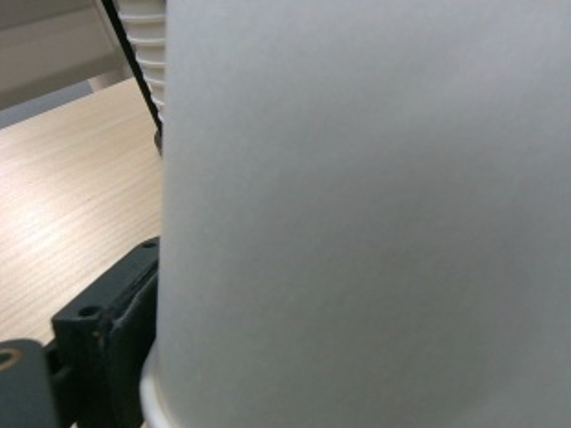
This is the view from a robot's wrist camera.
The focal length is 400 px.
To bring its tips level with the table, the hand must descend 7.5 cm.
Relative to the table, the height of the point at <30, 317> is 0.0 cm.
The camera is 15.6 cm above the table.
